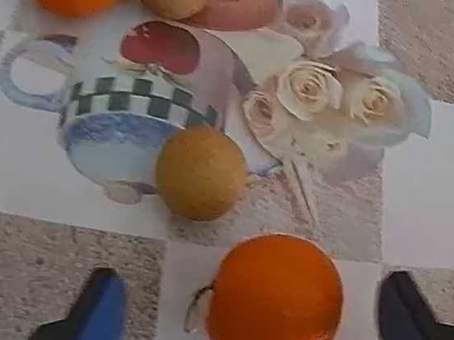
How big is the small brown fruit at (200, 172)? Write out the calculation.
Physical size: about 2.5 cm
Edges: (200, 126), (200, 220)
Size in pixels = 220 - 126 = 94 px
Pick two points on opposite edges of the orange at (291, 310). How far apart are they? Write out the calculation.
Physical size: about 3.1 cm
Edges: (212, 292), (339, 321)
Size in pixels = sqrt((339 - 212)^2 + (321 - 292)^2) = 130 px
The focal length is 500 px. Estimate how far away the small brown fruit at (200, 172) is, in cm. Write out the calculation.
Distance from the camera = focal length * physical size / size in pixels = 500 * 2.5 / 94 = 13.3 cm
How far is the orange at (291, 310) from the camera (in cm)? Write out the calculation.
Distance from the camera = focal length * physical size / size in pixels = 500 * 3.1 / 130 = 11.9 cm
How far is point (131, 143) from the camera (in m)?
0.150
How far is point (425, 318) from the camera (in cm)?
9.0
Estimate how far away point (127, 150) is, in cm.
14.9
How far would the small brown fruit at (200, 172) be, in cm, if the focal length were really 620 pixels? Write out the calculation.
Distance from the camera = focal length * physical size / size in pixels = 620 * 2.5 / 94 = 16.5 cm
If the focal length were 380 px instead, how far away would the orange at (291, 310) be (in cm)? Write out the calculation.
Distance from the camera = focal length * physical size / size in pixels = 380 * 3.1 / 130 = 9.1 cm
